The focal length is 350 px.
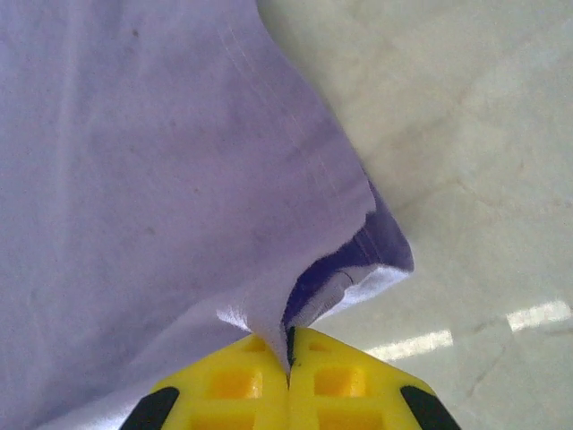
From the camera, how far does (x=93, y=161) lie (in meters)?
0.22

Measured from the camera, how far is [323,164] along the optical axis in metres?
0.17

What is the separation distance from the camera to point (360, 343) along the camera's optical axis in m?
0.18

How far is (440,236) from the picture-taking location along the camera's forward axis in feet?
0.52

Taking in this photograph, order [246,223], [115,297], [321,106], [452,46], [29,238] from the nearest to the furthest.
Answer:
[452,46] → [321,106] → [246,223] → [115,297] → [29,238]

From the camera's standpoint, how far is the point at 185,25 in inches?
7.11

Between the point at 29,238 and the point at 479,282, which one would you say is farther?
the point at 29,238

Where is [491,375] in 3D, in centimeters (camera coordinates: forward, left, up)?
(16.0, -9.7, -7.3)

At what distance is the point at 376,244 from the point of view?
167mm

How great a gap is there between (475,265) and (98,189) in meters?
0.22

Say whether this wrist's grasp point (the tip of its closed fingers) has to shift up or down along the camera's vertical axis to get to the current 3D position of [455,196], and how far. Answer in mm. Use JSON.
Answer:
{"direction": "up", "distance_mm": 44}

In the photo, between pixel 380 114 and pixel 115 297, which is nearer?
pixel 380 114

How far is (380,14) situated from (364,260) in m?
0.11

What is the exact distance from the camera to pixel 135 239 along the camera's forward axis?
0.22 m

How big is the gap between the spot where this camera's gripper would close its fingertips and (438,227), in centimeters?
9.8

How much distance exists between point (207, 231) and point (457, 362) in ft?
0.47

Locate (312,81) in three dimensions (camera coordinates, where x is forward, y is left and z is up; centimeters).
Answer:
(16.4, -1.4, 6.3)

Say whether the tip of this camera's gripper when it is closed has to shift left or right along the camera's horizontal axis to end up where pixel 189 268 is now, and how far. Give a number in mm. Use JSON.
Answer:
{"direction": "left", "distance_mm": 57}

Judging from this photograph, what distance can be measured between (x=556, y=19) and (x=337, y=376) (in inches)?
5.88

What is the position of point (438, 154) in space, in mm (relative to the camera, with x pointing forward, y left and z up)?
(151, -67, 27)

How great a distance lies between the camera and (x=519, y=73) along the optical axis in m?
0.14

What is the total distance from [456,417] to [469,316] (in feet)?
0.18

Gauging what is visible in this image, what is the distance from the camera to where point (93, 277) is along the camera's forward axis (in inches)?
9.38

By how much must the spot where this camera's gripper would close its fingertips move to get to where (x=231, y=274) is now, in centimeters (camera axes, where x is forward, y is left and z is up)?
(10.6, 3.0, 0.2)

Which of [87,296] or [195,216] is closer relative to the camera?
[195,216]

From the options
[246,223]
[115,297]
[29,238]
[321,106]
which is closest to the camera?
[321,106]

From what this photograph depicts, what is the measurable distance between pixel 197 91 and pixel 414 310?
156mm
